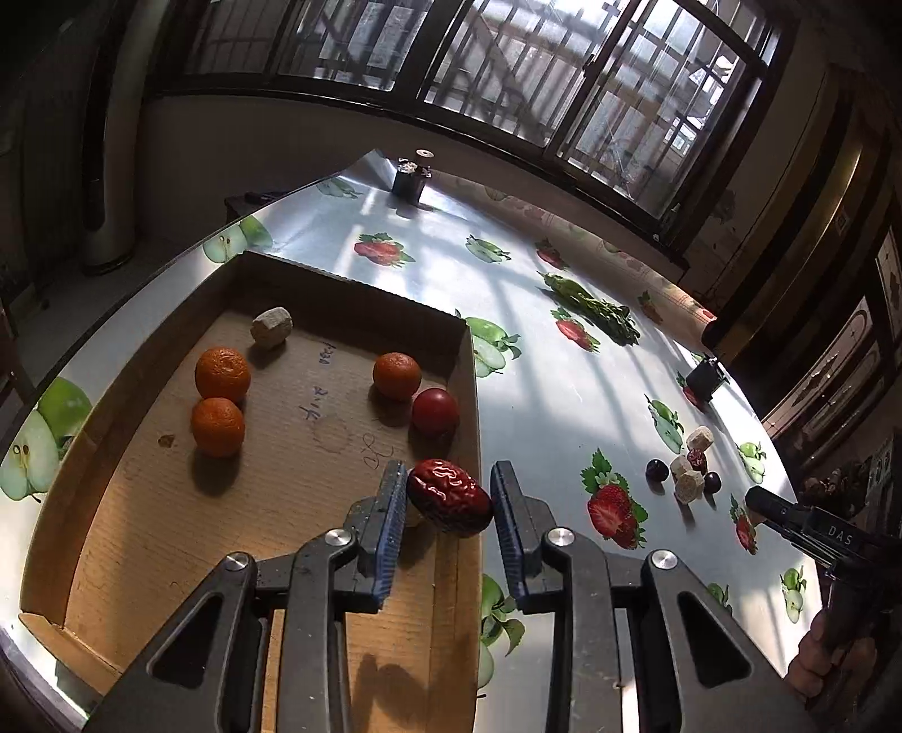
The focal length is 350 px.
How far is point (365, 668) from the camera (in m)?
0.12
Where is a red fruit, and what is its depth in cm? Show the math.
Location: (434, 412)
Edges: (434, 439), (436, 387)
Apparent span = √((436 - 434)² + (439 - 387)²) = 52 px
True span ≈ 3.3 cm
Distance from the camera = focal length × true span / apparent span = 350 × 3.3 / 52 = 22.2 cm
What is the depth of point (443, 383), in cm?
27.2
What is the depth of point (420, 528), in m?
0.18
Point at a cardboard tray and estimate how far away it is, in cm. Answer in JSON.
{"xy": [471, 389], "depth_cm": 22.8}
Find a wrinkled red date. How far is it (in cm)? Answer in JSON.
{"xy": [449, 503], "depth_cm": 11.1}
